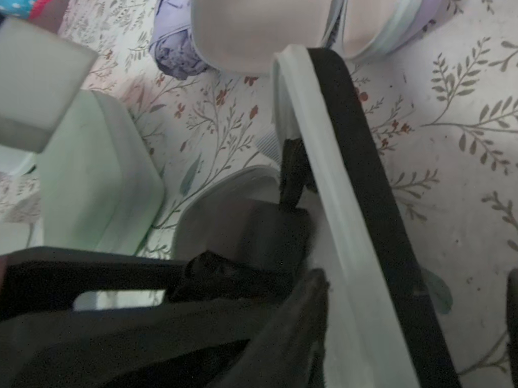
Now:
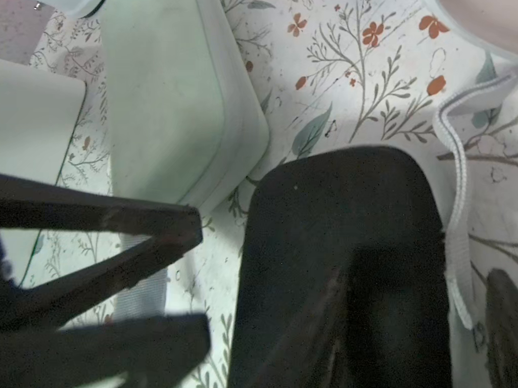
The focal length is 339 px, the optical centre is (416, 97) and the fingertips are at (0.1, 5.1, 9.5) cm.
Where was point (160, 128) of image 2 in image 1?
[77, 199]
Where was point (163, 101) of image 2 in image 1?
[80, 182]
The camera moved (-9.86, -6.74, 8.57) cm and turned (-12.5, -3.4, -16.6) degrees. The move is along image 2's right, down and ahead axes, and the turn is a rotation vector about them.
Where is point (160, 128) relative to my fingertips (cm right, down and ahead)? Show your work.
In image 1: (77, 199)
Lens distortion: small
Corrected for the turn = (77, 199) rotated by (12.5, 3.4, 16.6) degrees = (114, 29)
Parallax in y = 29 - 128 = -99 px
Pixels from centre = 29 - 97 = -68 px
Depth = (focal length * move down - pixels from centre * move ahead) / parallax = (339 * (-6.74) - (-68) * 8.57) / (-99) = (-2284.86 - (-582.76)) / (-99) = -1702.1 / (-99) = 17.2 cm
Right of the camera = (x - centre x) * depth / focal length = (160 - 416) * 17.2 / 339 = -13.0 cm
Down from the camera = (y - centre y) * depth / focal length = (128 - 97) * 17.2 / 339 = 1.6 cm
Offset = (right, down, depth) - fingertips = (-13.0, 1.6, 17.2) - (0.1, 5.1, 9.5) = (-13.1, -3.5, 7.7) cm
Would closing now pinch that exact spot? no
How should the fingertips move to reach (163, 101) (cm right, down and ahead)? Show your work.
In image 1: (80, 182)
Lens distortion: small, but non-square pixels can throw off triangulation
Depth ~ 16.9 cm
Right of the camera = (x - centre x) * depth / focal length = (163 - 416) * 16.9 / 339 = -12.6 cm
Down from the camera = (y - centre y) * depth / focal length = (101 - 97) * 16.9 / 339 = 0.2 cm
Offset = (right, down, depth) - fingertips = (-12.6, 0.2, 16.9) - (0.1, 5.1, 9.5) = (-12.7, -4.9, 7.4) cm
Would closing now pinch that exact spot? no
